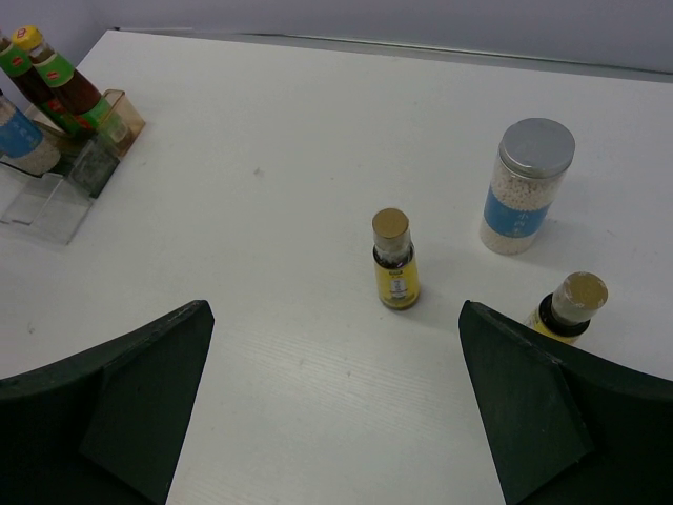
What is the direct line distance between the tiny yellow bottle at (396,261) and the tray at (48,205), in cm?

Approximately 47.3 centimetres

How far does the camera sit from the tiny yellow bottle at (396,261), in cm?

Approximately 35.4 centimetres

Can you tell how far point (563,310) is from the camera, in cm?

Approximately 28.8 centimetres

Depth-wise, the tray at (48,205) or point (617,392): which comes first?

Point (617,392)

